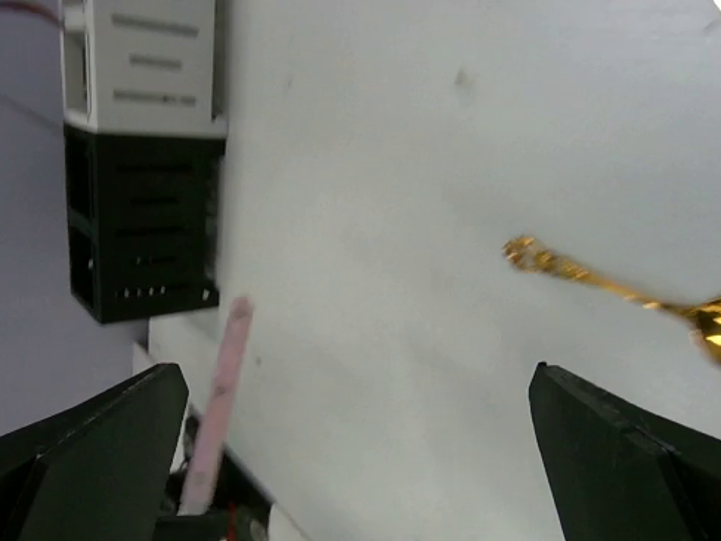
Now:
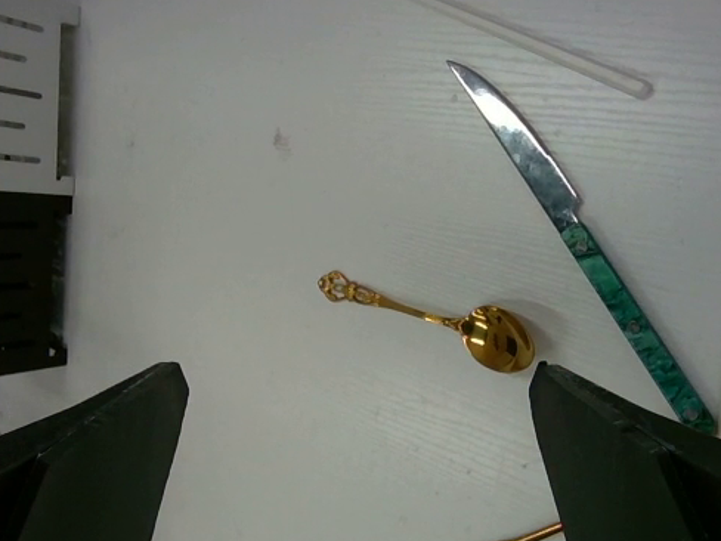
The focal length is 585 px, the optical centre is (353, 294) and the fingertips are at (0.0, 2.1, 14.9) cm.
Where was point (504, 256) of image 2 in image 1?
out of view
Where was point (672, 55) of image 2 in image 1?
out of view
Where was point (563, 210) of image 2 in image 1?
out of view
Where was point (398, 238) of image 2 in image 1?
[613, 202]
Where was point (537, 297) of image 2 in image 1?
out of view
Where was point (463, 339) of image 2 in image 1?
[695, 332]
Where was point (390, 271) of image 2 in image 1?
[598, 240]
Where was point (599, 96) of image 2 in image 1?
out of view
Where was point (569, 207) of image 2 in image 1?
out of view
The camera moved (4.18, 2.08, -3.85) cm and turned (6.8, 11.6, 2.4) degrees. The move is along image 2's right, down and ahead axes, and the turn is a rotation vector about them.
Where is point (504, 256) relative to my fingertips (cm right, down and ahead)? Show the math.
Match in image 1: out of view, so can't triangulate
Depth by eye ≈ 32.3 cm
Right of the camera = (x - centre x) · depth / focal length = (504 - 353) · 32.3 / 585 = 8.3 cm
Down from the camera = (y - centre y) · depth / focal length = (256 - 294) · 32.3 / 585 = -2.1 cm
Offset = (right, down, depth) - fingertips = (8.3, -2.1, 32.3) - (0.0, 2.1, 14.9) = (8.3, -4.2, 17.4) cm
Is that point where the fingertips would close? no
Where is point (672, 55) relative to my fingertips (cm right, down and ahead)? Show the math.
Match in image 1: out of view, so can't triangulate
Depth by eye ≈ 26.6 cm
Right of the camera ≈ 14.7 cm
Down from the camera ≈ -11.0 cm
Offset = (right, down, depth) - fingertips = (14.7, -11.0, 26.6) - (0.0, 2.1, 14.9) = (14.7, -13.1, 11.7) cm
Is that point where the fingertips would close? no
